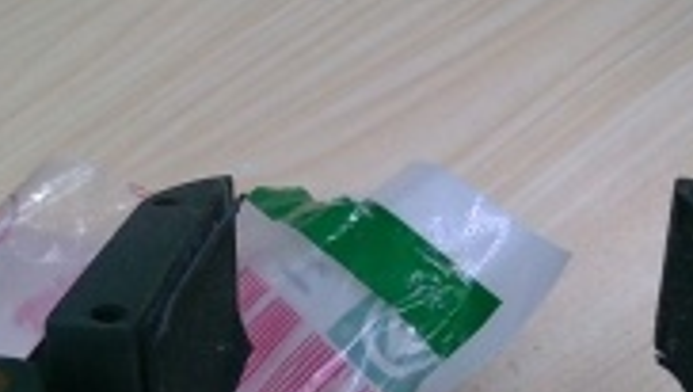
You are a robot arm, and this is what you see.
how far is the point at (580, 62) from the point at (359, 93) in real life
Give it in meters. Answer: About 0.063 m apart.
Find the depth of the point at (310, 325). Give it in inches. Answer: Around 5.2 in.
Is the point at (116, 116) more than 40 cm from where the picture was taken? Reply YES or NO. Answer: NO.
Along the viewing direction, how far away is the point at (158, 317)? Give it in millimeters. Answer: Looks like 75 mm.
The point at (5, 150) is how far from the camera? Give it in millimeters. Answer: I'd say 266 mm.
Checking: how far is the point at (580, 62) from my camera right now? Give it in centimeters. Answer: Looks like 22.8 cm.
